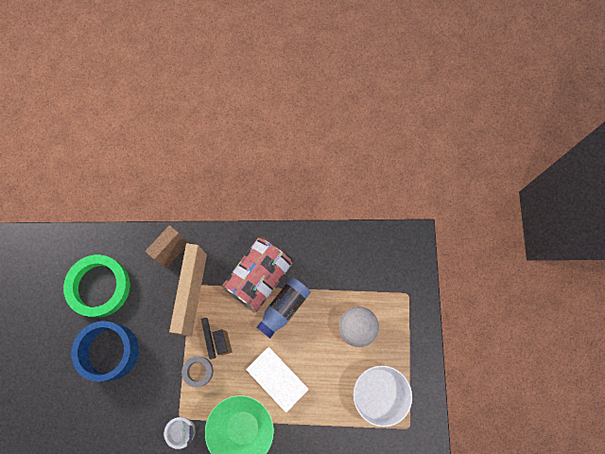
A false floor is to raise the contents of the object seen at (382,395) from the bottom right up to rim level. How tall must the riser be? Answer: 5.0 cm
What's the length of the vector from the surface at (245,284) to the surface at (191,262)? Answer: 9.5 cm
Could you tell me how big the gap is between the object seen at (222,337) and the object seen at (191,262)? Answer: 4.3 cm
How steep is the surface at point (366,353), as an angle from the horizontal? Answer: 0°
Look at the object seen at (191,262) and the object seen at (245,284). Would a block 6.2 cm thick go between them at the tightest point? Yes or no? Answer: no
